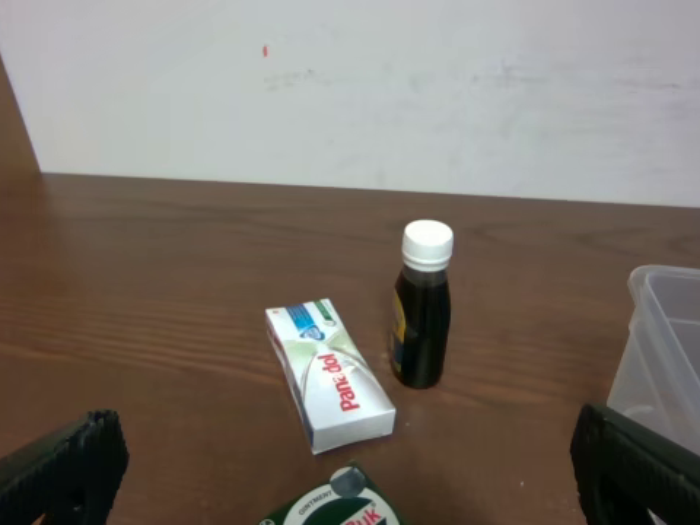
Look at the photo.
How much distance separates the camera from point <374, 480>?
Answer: Roughly 0.265 m.
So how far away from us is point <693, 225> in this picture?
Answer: Roughly 0.539 m.
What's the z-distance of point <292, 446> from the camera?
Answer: Roughly 0.283 m.
